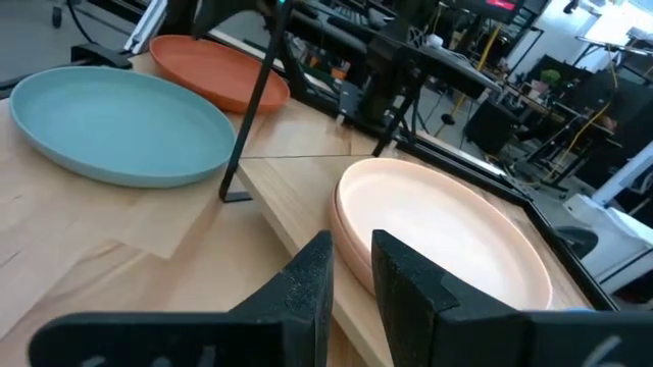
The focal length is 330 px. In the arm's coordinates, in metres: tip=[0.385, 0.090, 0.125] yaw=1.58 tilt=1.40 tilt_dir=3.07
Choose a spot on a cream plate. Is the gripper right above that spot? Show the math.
Cream plate: pixel (439, 229)
Going straight down, the gripper lands: below the picture
Gap right in the picture: about 0.130 m
Gap up in the picture: about 0.143 m
Picture right, in the arm's axes = (cos(yaw), sin(yaw)) = (cos(1.58), sin(1.58)) = (-0.009, 1.000)
Picture up, in the arm's axes = (-sin(yaw), cos(yaw)) = (-1.000, -0.009)
Move = gap right * picture right + gap up * picture up = 0.130 * (-0.009, 1.000) + 0.143 * (-1.000, -0.009) = (-0.144, 0.129) m
New position = tip + move = (0.385, 0.090) + (-0.144, 0.129) = (0.241, 0.219) m
Distance to move = sqrt((-0.144)^2 + 0.129^2) = 0.193 m
Lined up (within 0.02 m)? 0.193 >= 0.02, so no
